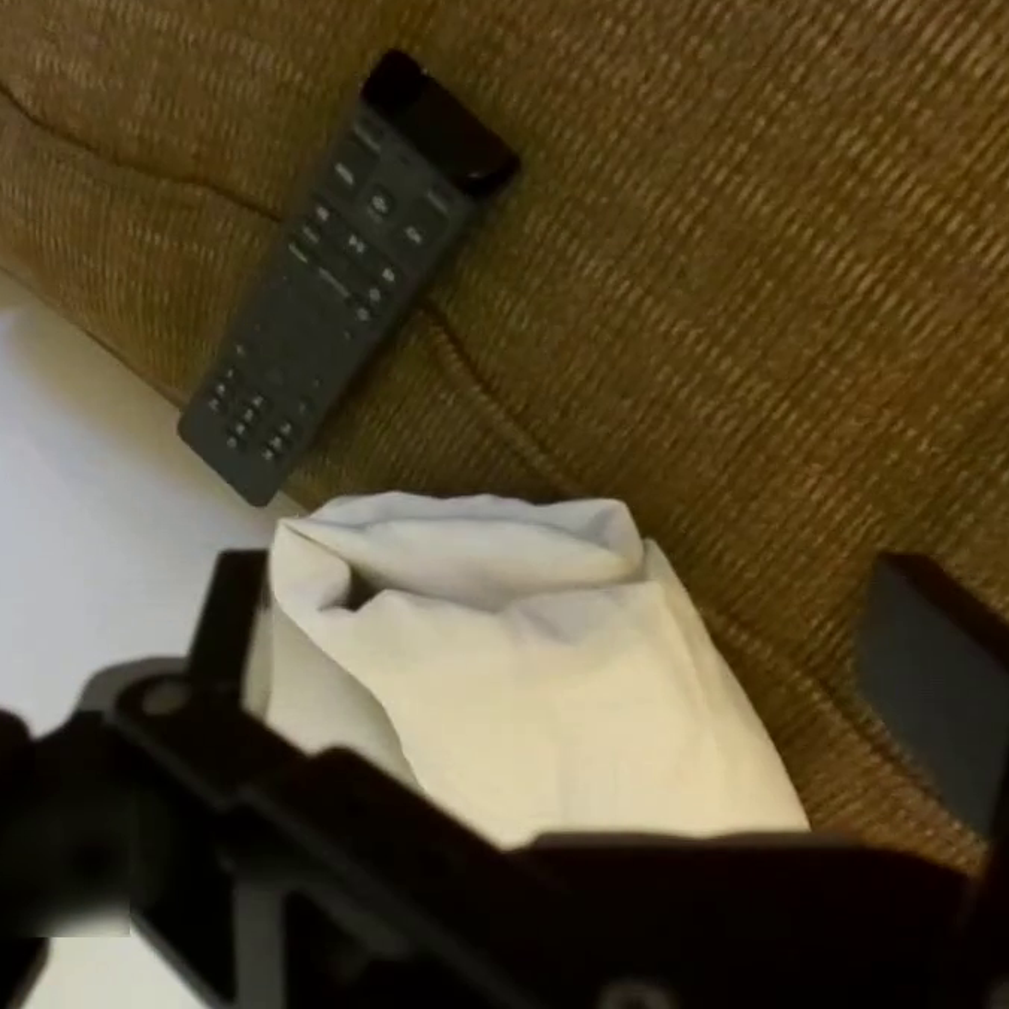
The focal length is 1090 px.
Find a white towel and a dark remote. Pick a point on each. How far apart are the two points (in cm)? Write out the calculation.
White towel: pixel (555, 696), depth ≈ 26.9 cm
Dark remote: pixel (338, 294), depth ≈ 32.5 cm
Offset across the image ≈ 12.1 cm
Depth offset = 32.5 − 26.9 = 5.6 cm
Total distance = √(offset across the image² + depth offset²) = √(12.1² + 5.6²) = 13.3 cm
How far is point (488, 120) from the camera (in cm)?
29.4
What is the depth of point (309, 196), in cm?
31.0
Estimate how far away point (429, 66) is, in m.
0.298
